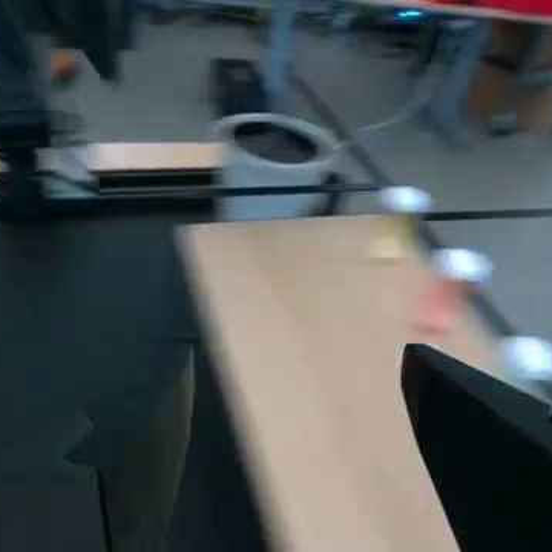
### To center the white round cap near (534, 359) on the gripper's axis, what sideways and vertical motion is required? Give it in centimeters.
Go 14.7cm right and 8.2cm down.

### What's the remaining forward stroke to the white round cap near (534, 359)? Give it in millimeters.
145mm from the fingertips.

